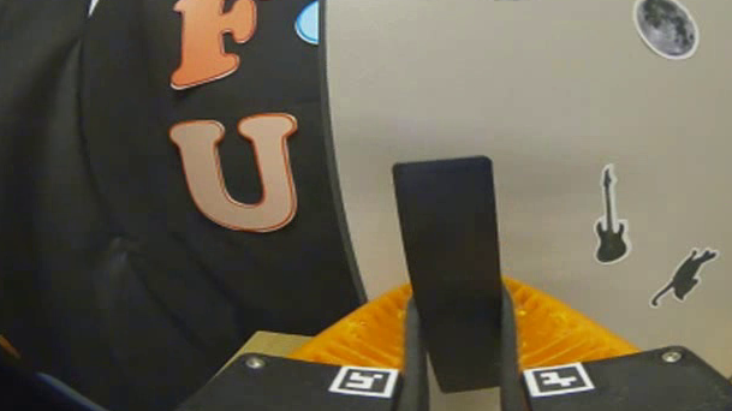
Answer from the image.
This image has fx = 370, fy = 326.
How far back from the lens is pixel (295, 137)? About 649 mm
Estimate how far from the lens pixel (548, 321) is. About 104 mm
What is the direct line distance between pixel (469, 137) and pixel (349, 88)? About 59 mm
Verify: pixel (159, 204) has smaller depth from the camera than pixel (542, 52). No
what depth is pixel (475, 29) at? About 138 mm
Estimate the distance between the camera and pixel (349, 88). About 153 mm
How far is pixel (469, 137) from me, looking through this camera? About 152 mm
